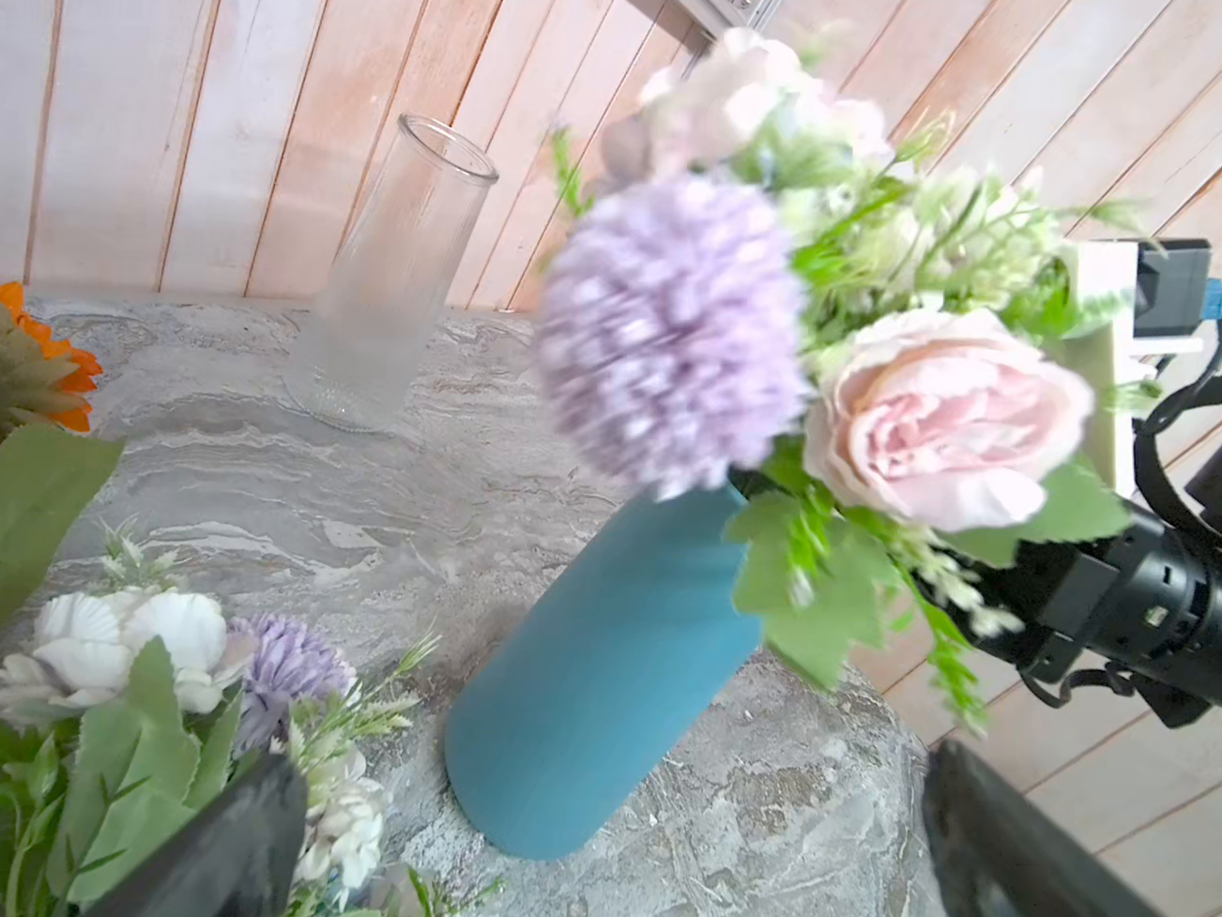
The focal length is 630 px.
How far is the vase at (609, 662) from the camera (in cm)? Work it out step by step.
True span: about 8.5 cm
Edges: (538, 602), (687, 729)
Apparent span = sqrt((687 - 538)^2 + (729 - 602)^2) = 196 px
Distance from the camera = focal length * true span / apparent span = 630 * 8.5 / 196 = 27.3 cm
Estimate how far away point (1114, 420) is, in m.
0.217
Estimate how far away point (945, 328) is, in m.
0.142
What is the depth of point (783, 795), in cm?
45.6
